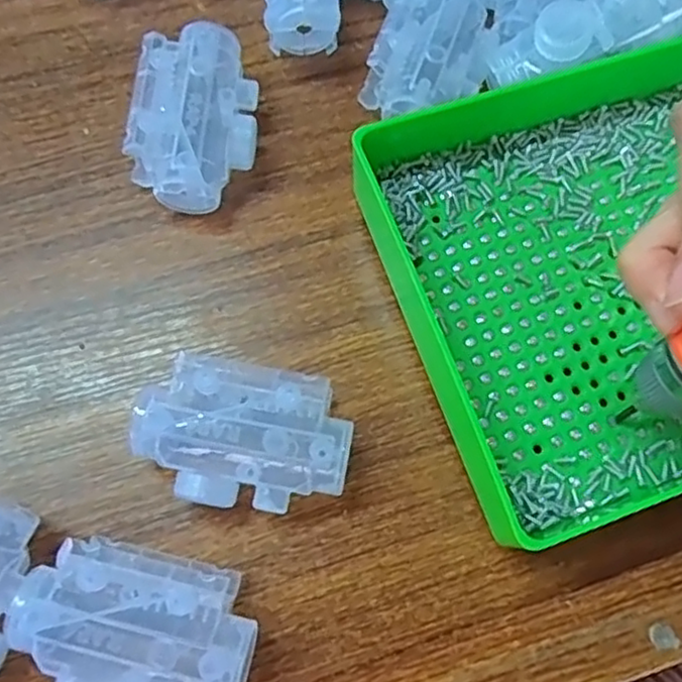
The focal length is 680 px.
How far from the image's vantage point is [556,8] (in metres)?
0.249

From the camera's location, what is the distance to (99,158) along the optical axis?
10.73 inches

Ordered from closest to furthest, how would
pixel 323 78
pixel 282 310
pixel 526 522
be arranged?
pixel 526 522
pixel 282 310
pixel 323 78

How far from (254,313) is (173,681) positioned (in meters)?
0.124

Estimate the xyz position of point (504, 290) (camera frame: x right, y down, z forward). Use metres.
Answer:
(0.060, -0.019, 0.249)

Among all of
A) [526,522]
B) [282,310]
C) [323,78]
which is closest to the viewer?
[526,522]

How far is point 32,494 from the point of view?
231 millimetres

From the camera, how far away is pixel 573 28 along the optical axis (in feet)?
0.819

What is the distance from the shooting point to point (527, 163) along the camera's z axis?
0.263 meters

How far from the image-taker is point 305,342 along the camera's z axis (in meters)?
0.252

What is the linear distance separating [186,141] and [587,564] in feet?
0.669

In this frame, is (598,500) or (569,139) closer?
(598,500)

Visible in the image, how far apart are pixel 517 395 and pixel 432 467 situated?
39 millimetres

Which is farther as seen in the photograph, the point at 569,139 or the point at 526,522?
the point at 569,139

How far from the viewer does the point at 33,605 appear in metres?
0.197

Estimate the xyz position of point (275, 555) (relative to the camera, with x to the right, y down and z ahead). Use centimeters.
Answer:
(-2.2, 7.2, 22.9)

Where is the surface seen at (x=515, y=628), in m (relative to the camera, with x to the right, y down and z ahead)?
(0.057, 0.094, 0.224)

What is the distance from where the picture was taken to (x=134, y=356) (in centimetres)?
24.9

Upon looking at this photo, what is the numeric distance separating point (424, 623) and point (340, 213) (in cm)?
15.2

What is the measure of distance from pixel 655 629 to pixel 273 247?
0.615 feet

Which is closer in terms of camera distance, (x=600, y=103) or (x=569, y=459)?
(x=569, y=459)

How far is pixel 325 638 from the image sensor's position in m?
0.221

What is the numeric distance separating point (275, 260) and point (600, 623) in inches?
6.67
